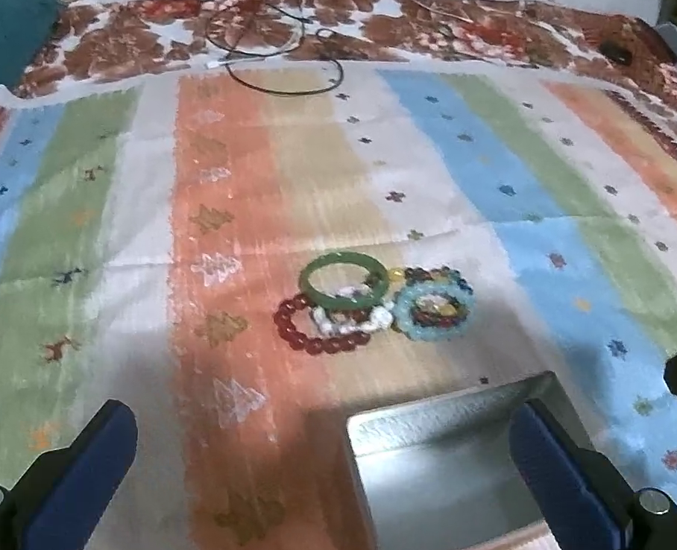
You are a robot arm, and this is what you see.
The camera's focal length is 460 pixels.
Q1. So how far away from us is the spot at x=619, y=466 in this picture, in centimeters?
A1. Approximately 27.9 centimeters.

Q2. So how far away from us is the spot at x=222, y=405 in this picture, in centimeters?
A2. Approximately 29.7 centimeters.

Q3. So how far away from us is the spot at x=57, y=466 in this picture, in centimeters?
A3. Approximately 7.5 centimeters.

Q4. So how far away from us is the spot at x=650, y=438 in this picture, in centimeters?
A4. Approximately 29.6 centimeters.

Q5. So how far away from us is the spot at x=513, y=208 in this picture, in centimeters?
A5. Approximately 48.3 centimeters.

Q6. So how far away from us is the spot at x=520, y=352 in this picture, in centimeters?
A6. Approximately 35.2 centimeters.

